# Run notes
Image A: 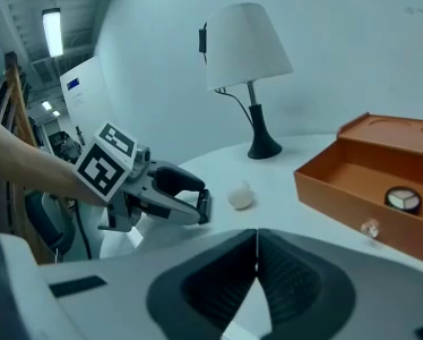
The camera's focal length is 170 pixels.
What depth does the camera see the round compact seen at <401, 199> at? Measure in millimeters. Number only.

131

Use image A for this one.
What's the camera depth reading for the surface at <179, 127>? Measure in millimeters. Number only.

1065

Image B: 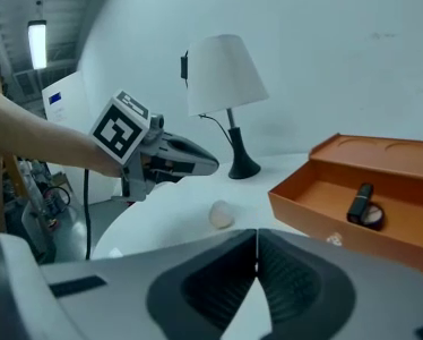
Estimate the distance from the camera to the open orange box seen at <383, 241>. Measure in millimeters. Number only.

114

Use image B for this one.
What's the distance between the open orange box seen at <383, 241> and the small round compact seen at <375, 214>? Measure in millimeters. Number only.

75

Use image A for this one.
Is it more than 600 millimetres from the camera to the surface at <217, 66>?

nope

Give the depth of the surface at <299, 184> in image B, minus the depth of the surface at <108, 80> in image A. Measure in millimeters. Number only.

-1764

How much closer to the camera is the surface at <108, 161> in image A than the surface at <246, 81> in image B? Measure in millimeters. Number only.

120

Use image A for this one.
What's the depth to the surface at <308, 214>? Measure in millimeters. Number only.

219

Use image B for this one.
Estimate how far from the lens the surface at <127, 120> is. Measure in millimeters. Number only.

214

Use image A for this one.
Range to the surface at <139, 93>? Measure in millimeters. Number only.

1357

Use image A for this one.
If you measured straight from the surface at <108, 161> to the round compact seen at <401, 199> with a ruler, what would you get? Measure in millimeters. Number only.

373

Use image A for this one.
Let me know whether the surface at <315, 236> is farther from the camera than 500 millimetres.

nope

